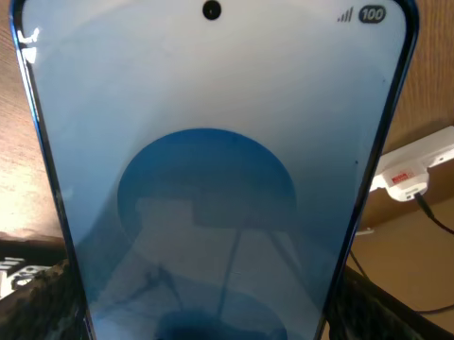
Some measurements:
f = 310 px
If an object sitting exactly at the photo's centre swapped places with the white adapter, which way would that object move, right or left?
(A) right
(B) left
(A) right
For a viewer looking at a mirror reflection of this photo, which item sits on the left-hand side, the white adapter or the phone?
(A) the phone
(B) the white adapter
(B) the white adapter
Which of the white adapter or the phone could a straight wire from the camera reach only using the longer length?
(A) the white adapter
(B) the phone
(A) the white adapter
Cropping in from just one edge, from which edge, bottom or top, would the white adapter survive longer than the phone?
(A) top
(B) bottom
(A) top
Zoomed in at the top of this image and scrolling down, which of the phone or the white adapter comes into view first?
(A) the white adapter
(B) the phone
(B) the phone
